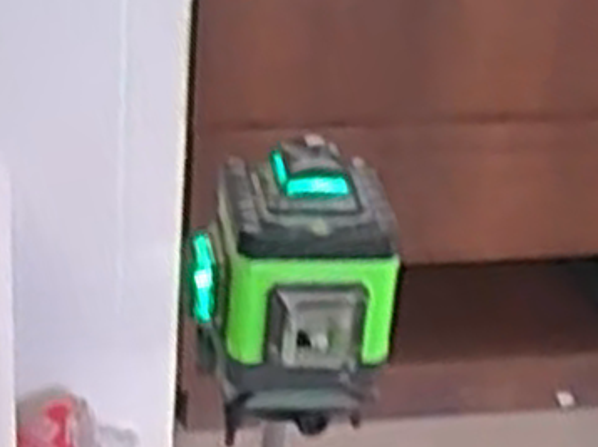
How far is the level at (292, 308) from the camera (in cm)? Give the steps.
Edges: (304, 135), (304, 435)
True span: about 15.0 cm
Span in the image = 435 - 135 = 300 px
Focal length: about 1290 px
Distance = focal length * true span / span in the image = 1290 * 15.0 / 300 = 64.5 cm
